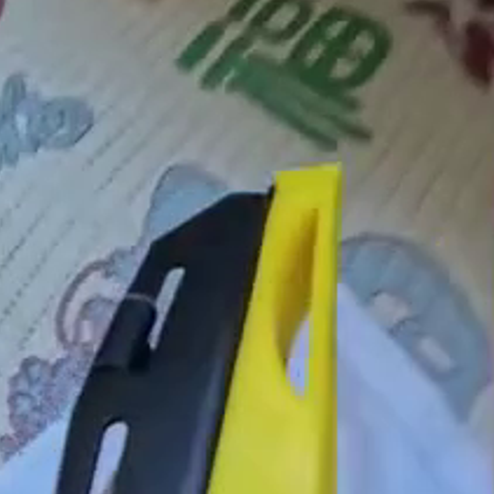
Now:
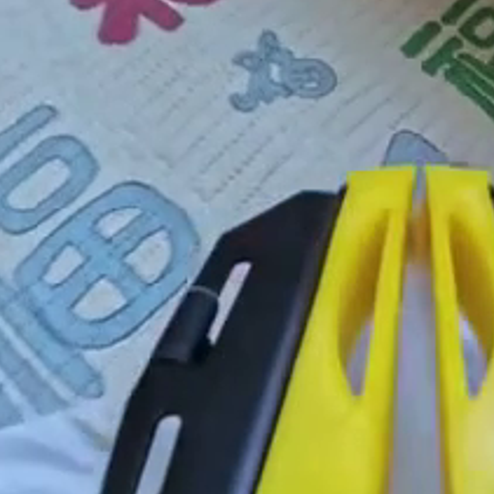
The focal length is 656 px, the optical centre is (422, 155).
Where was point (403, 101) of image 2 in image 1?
[177, 128]
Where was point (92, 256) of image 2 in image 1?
out of view
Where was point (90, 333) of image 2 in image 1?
out of view
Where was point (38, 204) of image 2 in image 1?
out of view
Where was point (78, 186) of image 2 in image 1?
out of view
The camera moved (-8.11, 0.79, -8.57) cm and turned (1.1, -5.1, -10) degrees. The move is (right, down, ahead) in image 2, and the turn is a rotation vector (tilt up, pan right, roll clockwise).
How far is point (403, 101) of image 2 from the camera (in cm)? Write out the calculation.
In image 1: (177, 128)
Lens distortion: too large to triangulate
Estimated depth ≈ 41.8 cm
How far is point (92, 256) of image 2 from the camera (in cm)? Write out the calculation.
In image 1: out of view, so can't triangulate
Estimated depth ≈ 31.9 cm
